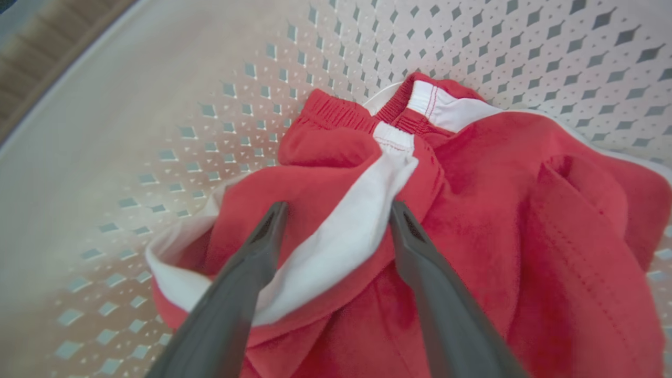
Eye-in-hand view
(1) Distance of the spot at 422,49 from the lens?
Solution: 16.7 centimetres
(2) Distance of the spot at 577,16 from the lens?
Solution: 10.8 centimetres
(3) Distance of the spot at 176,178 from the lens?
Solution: 12.4 centimetres
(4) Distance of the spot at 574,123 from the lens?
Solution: 14.1 centimetres
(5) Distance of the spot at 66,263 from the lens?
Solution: 9.5 centimetres
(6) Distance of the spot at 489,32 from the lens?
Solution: 13.9 centimetres
